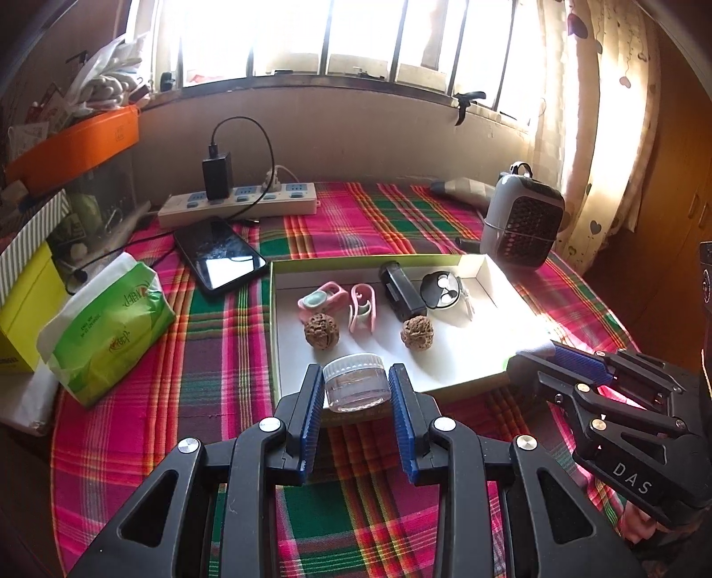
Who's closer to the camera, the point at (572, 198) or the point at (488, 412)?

point at (488, 412)

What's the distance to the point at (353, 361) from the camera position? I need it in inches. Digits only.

4

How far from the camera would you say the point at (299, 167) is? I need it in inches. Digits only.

19

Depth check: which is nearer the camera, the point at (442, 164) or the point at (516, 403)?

point at (516, 403)

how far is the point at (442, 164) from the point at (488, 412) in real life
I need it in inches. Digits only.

22

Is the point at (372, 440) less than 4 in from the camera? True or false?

false

